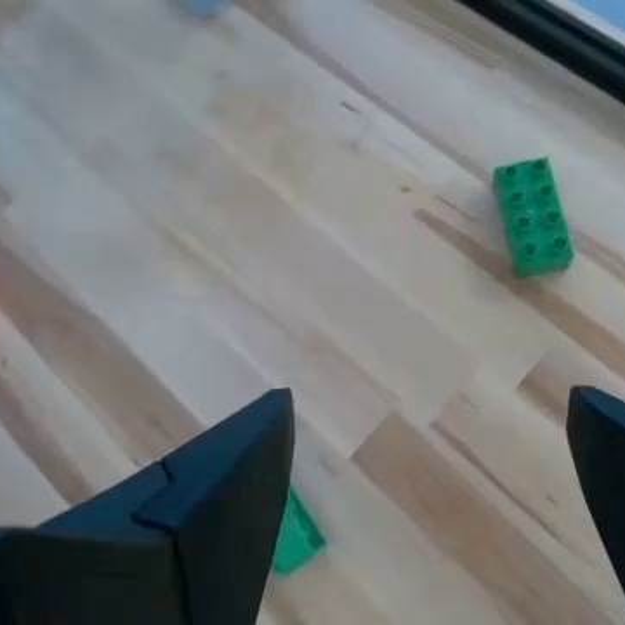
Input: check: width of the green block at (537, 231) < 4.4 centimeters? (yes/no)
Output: yes
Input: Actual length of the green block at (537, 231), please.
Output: 6.7 centimeters
